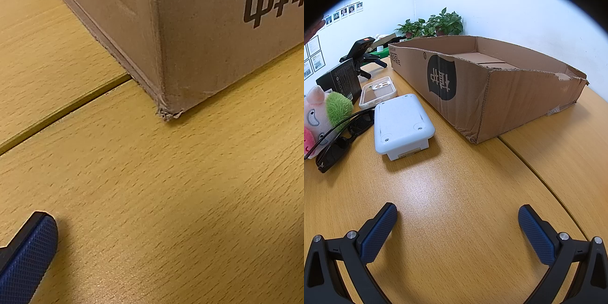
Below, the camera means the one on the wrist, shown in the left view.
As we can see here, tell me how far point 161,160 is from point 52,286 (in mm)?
68

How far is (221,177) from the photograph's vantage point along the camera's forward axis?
0.124m

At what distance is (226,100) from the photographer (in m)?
0.144

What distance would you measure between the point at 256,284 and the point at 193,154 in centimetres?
5.9

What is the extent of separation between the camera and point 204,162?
12.8cm

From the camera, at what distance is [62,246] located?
115mm

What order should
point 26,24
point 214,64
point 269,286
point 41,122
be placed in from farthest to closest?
point 26,24
point 41,122
point 214,64
point 269,286

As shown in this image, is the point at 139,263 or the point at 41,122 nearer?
the point at 139,263

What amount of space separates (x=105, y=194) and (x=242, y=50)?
0.278ft

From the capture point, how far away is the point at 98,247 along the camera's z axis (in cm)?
11.4

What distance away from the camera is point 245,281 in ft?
0.334

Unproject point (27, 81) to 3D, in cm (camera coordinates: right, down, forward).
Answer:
(-7.1, -3.8, 16.4)

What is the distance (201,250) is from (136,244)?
2.4cm

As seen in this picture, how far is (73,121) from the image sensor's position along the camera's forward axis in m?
0.146

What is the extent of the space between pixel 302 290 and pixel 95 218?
8.3 cm

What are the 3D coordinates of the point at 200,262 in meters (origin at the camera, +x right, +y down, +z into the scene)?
(0.016, 0.040, 0.107)

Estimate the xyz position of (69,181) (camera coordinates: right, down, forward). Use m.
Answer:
(-0.035, 0.012, 0.130)

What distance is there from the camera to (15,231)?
0.392 feet

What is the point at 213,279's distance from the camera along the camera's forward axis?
0.104 metres

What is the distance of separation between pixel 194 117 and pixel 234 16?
49 millimetres

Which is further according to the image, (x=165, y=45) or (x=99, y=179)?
(x=99, y=179)

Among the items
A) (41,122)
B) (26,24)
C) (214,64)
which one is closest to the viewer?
(214,64)

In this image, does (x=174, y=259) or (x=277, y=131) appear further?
(x=277, y=131)
